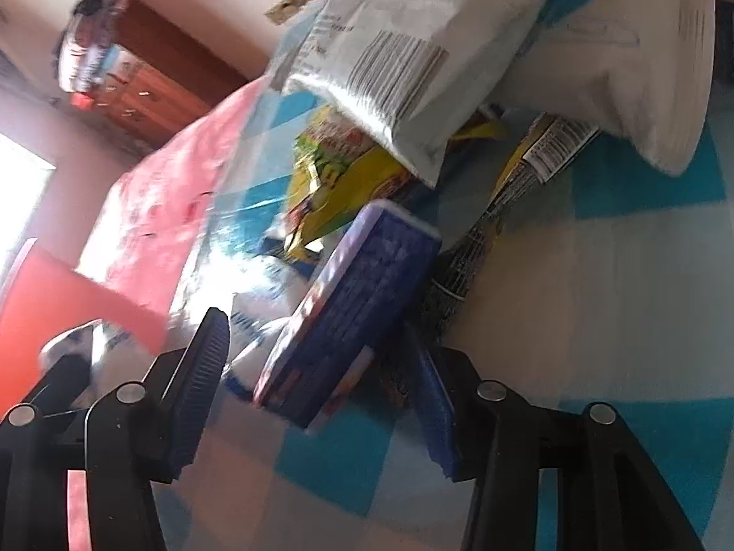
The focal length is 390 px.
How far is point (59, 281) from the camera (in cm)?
28.8
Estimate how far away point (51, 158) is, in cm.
228.3
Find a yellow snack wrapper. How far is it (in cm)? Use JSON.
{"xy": [345, 172], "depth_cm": 16.3}
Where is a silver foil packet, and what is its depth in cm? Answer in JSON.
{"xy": [414, 64], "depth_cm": 12.2}
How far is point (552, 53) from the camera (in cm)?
10.1
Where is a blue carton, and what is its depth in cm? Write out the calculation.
Location: (350, 313)
Edges: (309, 293), (383, 341)
Size in pixels = √((383 - 309)² + (341 - 293)²) = 88 px
Real size ≈ 2.7 cm
Depth = focal length × real size / size in pixels = 390 × 2.7 / 88 = 12.0 cm
